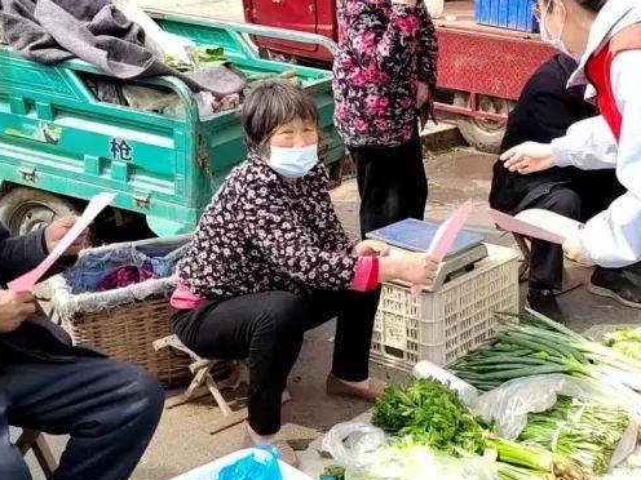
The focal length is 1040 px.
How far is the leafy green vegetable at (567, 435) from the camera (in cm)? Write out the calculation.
Edge pixels: (529, 414), (617, 451)
Actual size: about 31.8 cm
Size in pixels = sqrt((617 - 529)^2 + (451 - 414)^2) = 95 px
Depth = focal length * actual size / size in pixels = 1040 * 31.8 / 95 = 348.1 cm
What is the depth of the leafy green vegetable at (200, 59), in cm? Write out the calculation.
Edge pixels: (165, 61), (224, 50)
Actual size: about 31.2 cm
Size in pixels = sqrt((224 - 165)^2 + (61 - 50)^2) = 60 px
Depth = focal length * actual size / size in pixels = 1040 * 31.2 / 60 = 540.8 cm
